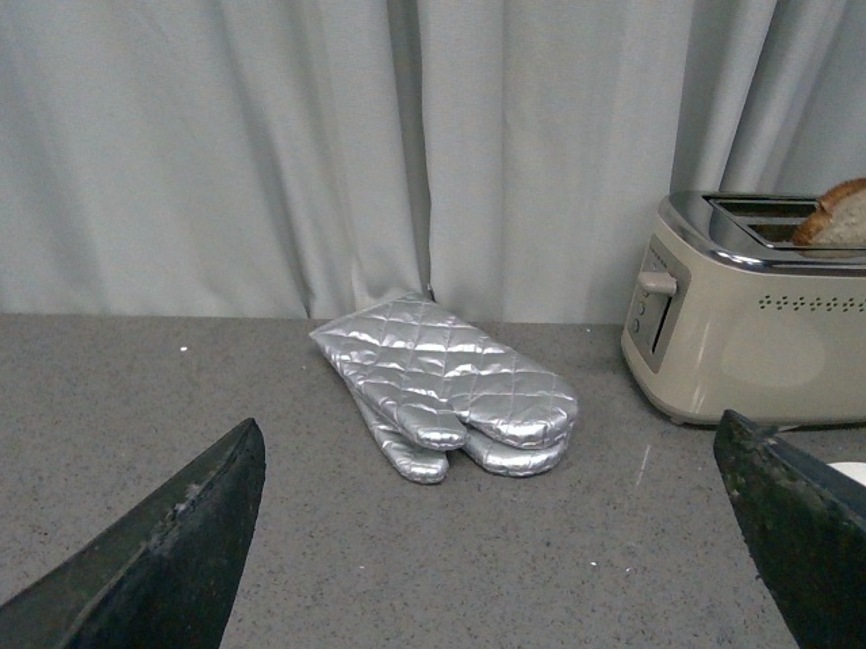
Looking at this frame, how far are the fingertips from the toaster? Report lengths in cm.
43 centimeters from the fingertips.
